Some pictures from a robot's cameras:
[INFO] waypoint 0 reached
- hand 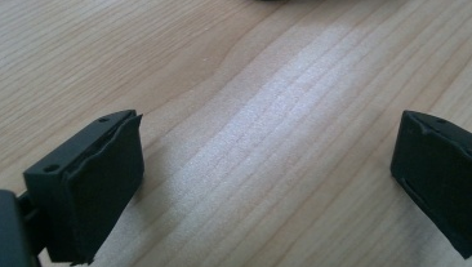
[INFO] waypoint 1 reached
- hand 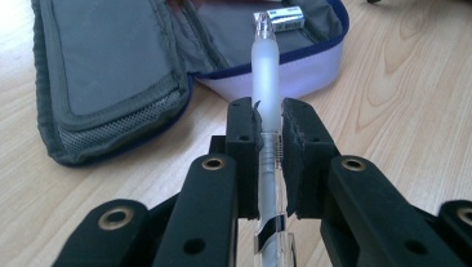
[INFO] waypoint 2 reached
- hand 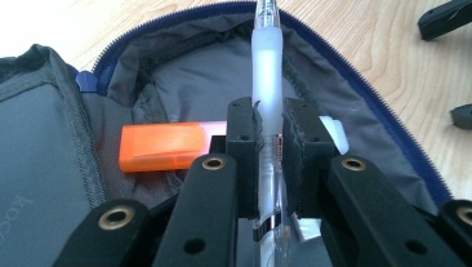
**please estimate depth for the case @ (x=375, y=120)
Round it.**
0.16 m

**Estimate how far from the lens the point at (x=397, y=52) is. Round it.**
0.22 m

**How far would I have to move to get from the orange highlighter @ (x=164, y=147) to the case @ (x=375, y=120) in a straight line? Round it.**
0.12 m

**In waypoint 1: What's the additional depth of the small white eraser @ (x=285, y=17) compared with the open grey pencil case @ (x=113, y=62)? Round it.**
0.04 m

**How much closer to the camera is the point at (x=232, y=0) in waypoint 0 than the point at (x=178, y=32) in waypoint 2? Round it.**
0.05 m

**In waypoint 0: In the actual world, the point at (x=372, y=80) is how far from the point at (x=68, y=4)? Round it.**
0.14 m

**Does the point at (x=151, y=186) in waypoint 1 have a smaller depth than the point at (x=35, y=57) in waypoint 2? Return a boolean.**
false

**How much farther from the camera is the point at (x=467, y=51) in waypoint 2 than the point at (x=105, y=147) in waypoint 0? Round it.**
0.15 m

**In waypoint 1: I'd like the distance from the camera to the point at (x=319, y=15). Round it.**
0.25 m

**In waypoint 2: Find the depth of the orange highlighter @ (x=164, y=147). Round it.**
0.14 m

